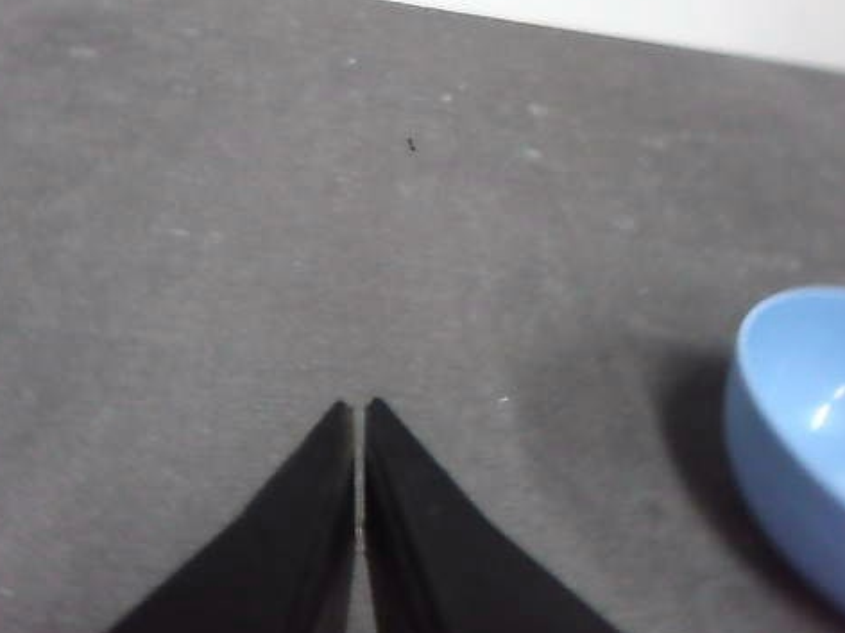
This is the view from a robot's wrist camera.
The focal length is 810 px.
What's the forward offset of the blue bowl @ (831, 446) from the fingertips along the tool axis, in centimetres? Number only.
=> 14.6
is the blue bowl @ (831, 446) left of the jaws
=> nope
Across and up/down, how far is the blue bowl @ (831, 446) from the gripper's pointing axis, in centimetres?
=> right 17.0, down 10.7
